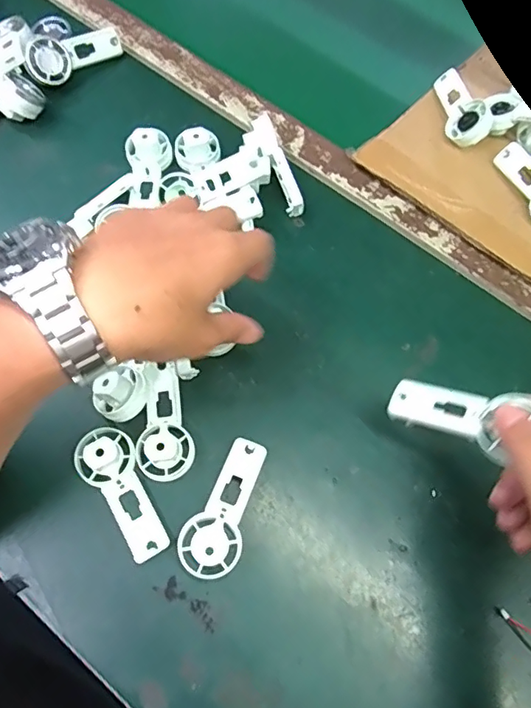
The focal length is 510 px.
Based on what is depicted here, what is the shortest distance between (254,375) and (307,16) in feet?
2.022

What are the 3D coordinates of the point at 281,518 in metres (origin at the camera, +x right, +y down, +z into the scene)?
(0.011, 0.114, 0.355)

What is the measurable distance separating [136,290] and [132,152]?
0.264 m

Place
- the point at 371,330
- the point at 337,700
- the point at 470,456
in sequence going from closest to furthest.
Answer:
the point at 337,700 < the point at 470,456 < the point at 371,330

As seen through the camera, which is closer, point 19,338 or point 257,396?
point 19,338

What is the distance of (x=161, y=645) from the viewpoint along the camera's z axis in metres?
0.324

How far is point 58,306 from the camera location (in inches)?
8.96

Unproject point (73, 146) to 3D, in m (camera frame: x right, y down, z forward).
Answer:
(-0.179, -0.193, 0.475)

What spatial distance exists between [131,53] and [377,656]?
0.573 m

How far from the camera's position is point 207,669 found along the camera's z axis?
322mm

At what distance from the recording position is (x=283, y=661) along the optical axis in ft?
1.072

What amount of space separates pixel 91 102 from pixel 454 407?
427mm

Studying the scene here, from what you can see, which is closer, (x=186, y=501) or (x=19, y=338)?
(x=19, y=338)

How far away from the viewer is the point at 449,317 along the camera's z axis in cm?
41.9

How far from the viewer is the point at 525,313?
42.7cm

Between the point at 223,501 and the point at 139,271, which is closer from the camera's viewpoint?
the point at 139,271

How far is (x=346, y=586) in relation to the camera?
341mm

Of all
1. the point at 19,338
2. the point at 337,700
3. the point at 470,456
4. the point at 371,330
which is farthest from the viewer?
the point at 371,330

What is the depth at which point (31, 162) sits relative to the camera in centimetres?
47.2

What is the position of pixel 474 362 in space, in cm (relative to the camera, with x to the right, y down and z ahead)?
(16.5, 0.7, 40.2)

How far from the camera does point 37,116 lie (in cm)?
47.0

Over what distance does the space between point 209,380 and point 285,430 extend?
0.226ft

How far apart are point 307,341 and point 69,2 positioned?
0.456 metres
